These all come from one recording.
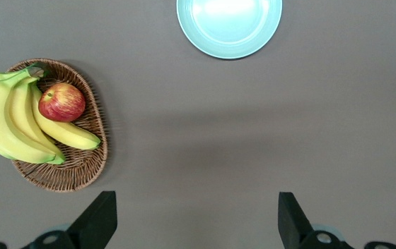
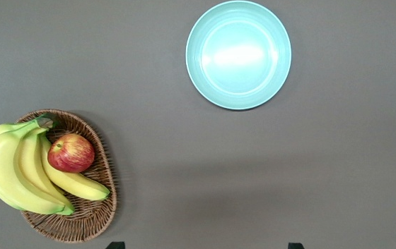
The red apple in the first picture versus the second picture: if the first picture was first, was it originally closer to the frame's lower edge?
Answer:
no
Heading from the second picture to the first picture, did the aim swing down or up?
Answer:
down
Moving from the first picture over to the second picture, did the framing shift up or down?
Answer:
up
